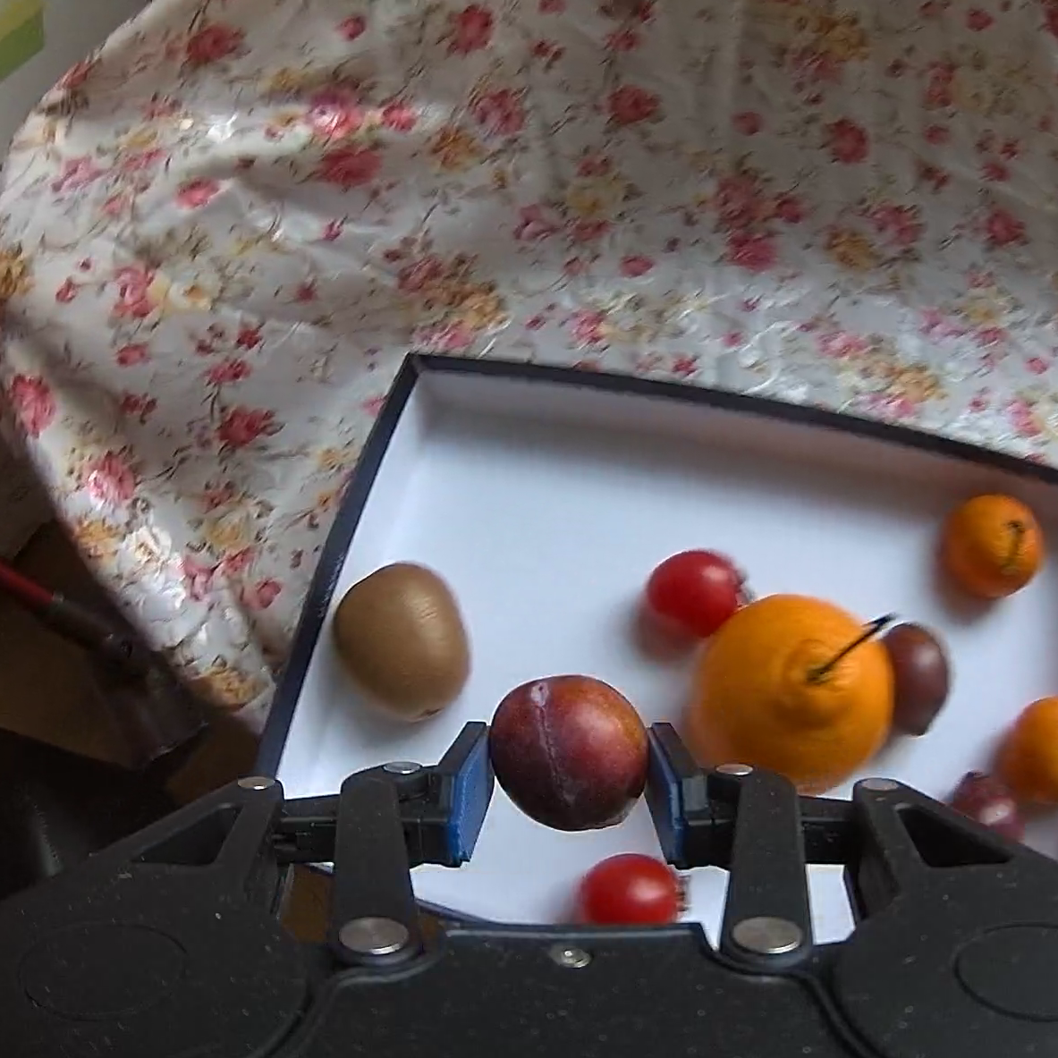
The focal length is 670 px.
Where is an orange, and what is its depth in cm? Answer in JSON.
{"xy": [763, 696], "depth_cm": 18.7}
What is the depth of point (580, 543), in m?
0.275
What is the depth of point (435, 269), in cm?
30.2
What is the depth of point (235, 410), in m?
0.273
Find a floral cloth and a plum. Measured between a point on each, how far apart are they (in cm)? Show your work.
Floral cloth: pixel (1002, 224), depth ≈ 28.9 cm
Plum: pixel (564, 740), depth ≈ 13.5 cm
Gap in the image plane ≈ 34.9 cm
Depth gap = 28.9 - 13.5 = 15.4 cm
Straight-line distance = sqrt(gap in the image plane^2 + depth gap^2) = sqrt(34.9^2 + 15.4^2) = 38.1 cm
